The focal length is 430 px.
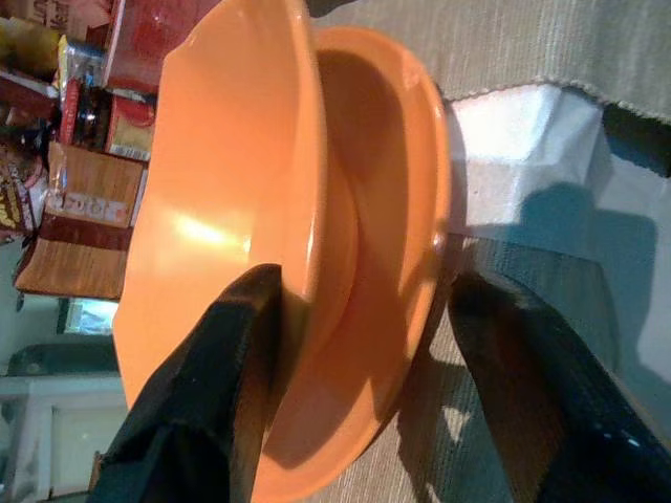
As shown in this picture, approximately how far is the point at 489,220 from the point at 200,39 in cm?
13.7

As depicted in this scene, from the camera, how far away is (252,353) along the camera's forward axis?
7.1 cm

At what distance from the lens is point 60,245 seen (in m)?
0.427

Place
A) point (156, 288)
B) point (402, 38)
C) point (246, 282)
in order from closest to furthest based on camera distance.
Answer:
point (246, 282) < point (402, 38) < point (156, 288)

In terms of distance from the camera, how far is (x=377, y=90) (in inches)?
5.69

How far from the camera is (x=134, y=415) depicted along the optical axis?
0.062 m

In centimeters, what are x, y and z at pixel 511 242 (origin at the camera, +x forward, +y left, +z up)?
(12.1, -4.9, 0.2)

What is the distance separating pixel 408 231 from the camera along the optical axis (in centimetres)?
12.6

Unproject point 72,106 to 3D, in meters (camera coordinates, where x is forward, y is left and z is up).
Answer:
(0.372, 0.231, 0.127)

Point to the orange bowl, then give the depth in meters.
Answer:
(230,211), 0.216 meters

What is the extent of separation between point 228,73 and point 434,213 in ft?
0.364

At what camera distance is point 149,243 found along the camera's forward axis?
231 millimetres

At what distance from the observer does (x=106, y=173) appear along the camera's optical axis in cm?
42.9

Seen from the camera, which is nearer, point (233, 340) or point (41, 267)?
point (233, 340)

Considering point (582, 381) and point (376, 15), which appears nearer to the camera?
point (582, 381)

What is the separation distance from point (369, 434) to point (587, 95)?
0.391 feet

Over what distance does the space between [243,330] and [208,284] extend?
0.156 metres

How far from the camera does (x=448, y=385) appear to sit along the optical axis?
12.2 cm
